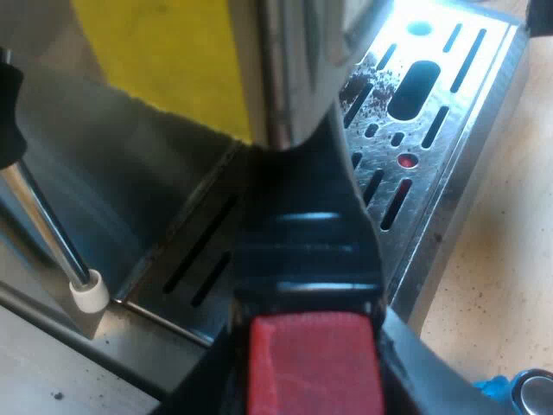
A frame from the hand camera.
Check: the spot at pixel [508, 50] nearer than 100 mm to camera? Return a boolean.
false

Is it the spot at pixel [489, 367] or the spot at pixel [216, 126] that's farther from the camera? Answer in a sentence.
The spot at pixel [489, 367] is further.

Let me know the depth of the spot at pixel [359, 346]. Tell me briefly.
Maybe 89 mm.

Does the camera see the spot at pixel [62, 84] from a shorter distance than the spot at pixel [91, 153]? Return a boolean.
true

